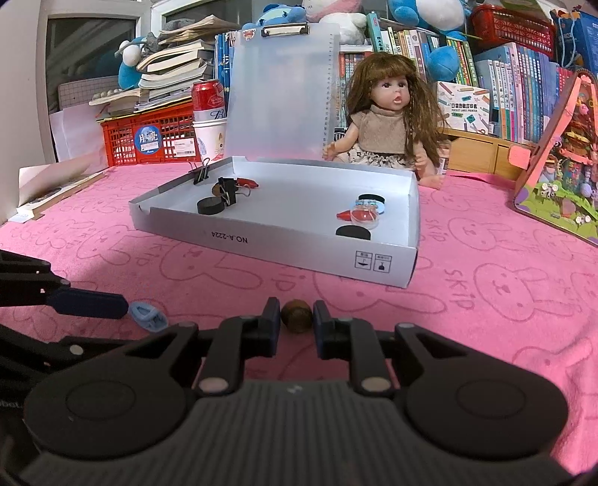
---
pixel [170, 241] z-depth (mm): 267
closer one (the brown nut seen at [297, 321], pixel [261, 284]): brown nut seen at [297, 321]
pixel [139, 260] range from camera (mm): 238
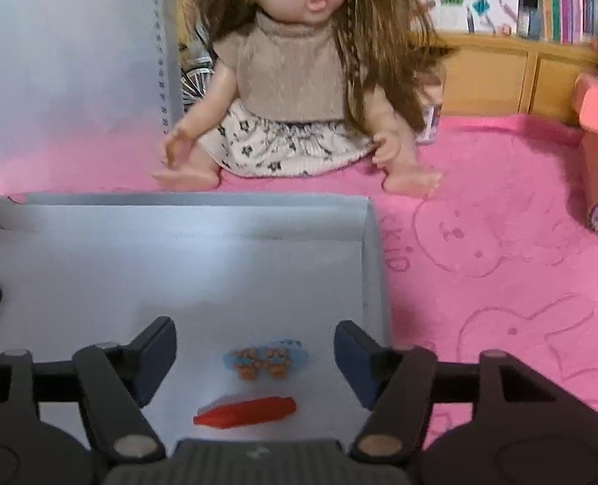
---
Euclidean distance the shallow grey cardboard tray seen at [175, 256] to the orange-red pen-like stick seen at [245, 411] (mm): 117
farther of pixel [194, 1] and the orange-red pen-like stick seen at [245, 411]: pixel [194, 1]
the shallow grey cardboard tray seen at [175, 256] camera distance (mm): 253
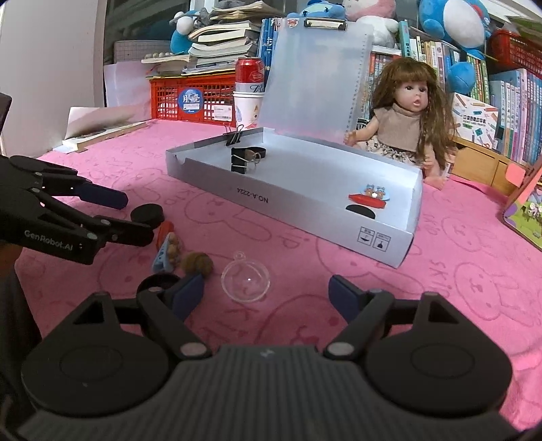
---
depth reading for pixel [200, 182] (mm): 286
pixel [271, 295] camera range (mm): 164
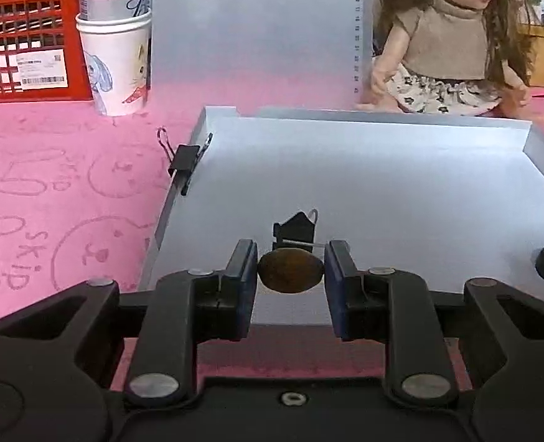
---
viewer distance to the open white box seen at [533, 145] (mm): 372
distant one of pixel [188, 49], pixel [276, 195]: pixel [188, 49]
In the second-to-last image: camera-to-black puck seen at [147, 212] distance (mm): 220
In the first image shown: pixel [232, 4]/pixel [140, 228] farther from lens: pixel [232, 4]
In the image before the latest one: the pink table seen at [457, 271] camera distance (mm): 188
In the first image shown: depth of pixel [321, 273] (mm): 217
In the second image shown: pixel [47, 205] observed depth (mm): 268
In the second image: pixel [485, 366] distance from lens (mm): 84
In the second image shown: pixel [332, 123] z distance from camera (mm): 323
